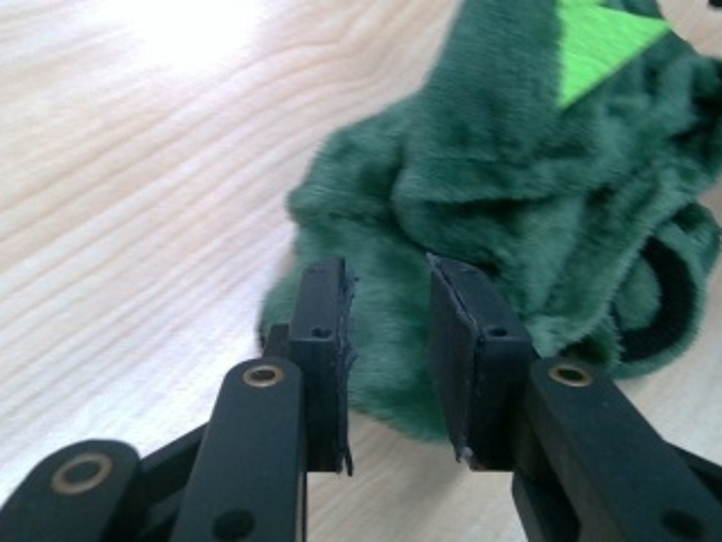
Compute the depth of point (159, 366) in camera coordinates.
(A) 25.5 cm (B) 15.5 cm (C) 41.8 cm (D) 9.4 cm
B
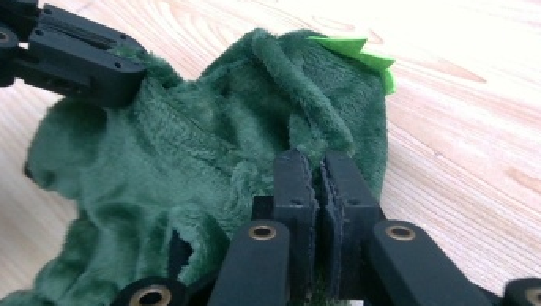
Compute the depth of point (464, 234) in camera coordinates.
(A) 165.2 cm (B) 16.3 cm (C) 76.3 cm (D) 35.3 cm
B
